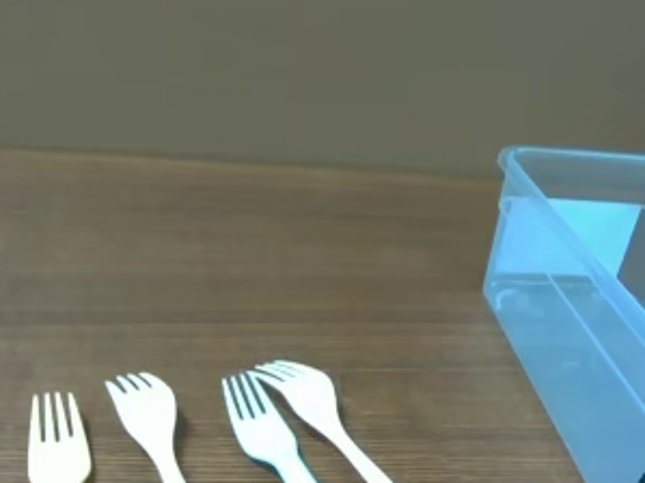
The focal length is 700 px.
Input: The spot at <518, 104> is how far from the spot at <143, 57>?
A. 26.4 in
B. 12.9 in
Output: B
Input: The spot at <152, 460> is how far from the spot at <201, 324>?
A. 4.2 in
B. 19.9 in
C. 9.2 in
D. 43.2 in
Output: A
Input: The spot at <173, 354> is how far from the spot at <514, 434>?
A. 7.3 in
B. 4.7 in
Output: A
